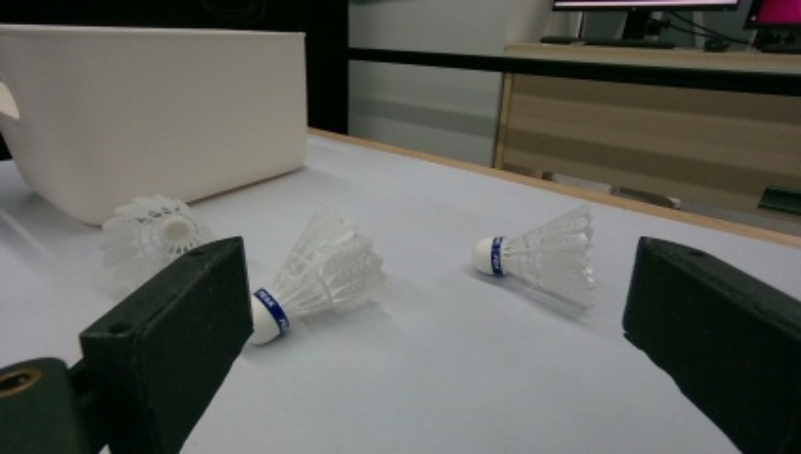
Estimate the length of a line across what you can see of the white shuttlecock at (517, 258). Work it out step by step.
True size ≈ 7.6 cm
Opposite edges: (473, 260), (590, 256)
Apparent size = √((590 − 473)² + (260 − 256)²) = 117 px
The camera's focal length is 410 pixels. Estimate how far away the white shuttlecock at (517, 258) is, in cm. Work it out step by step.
Depth = focal length × true size ÷ apparent size = 410 × 7.6 ÷ 117 = 26.6 cm
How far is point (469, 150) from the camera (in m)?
1.59
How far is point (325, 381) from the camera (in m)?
0.20
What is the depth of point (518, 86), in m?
1.43
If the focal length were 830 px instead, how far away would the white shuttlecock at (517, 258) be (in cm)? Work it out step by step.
Depth = focal length × true size ÷ apparent size = 830 × 7.6 ÷ 117 = 53.9 cm
